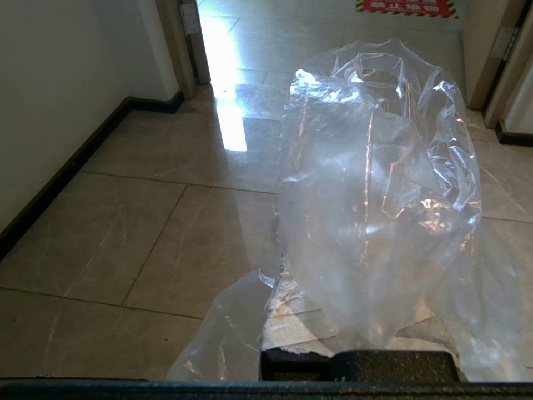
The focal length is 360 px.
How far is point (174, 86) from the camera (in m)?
1.35
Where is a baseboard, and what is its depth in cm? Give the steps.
Position in the image: (168, 107)
Opposite edges: (130, 108), (183, 101)
Span in pixels = sqrt((183 - 130)^2 + (108 - 101)^2) = 53 px
Real span ≈ 19.9 cm
Depth = focal length * real span / span in pixels = 360 * 19.9 / 53 = 135.2 cm
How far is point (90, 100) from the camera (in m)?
1.17
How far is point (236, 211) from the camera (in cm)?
102.4
